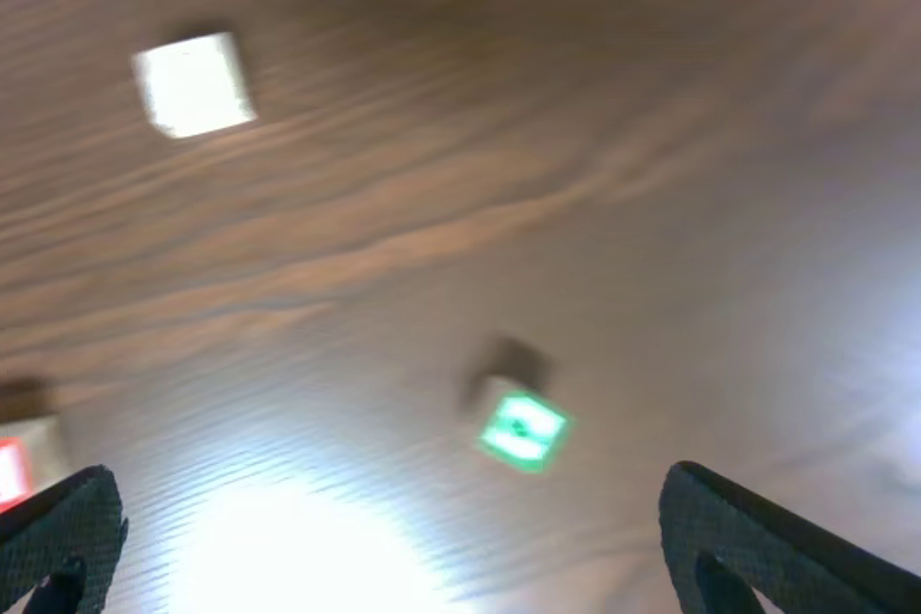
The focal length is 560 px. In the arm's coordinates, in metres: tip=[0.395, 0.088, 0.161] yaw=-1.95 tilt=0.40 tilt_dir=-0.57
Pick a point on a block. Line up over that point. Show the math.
Block: at (5, 463)
Spot straight below the gripper: (354, 365)
Gap right in the picture ≈ -0.144 m
Gap up in the picture ≈ -0.035 m
Picture right, in the arm's axes = (cos(yaw), sin(yaw)) = (cos(-1.95), sin(-1.95)) = (-0.370, -0.929)
Picture up, in the arm's axes = (-sin(yaw), cos(yaw)) = (0.929, -0.370)
Move = gap right · picture right + gap up · picture up = -0.144 · (-0.370, -0.929) + (-0.035) · (0.929, -0.370) = (0.021, 0.147) m
Goal = tip + move = (0.395, 0.088) + (0.021, 0.147) = (0.416, 0.235) m
Length of the move = √(0.021² + 0.147²) = 0.148 m
Lined up to begin with (within 0.02 m)? 0.148 ≥ 0.02, so no
